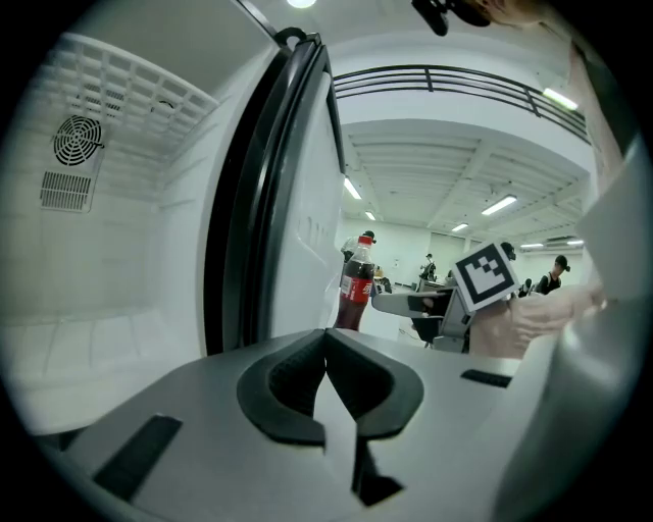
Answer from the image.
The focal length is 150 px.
the bottle at x=359, y=286 range from camera: 28.8 cm
further back: the point at x=253, y=175 or the point at x=409, y=334: The point at x=409, y=334
Distance (the bottle at x=359, y=286, the point at x=463, y=215): 495.6 cm
distance from camera to the point at x=463, y=215: 331.1 cm
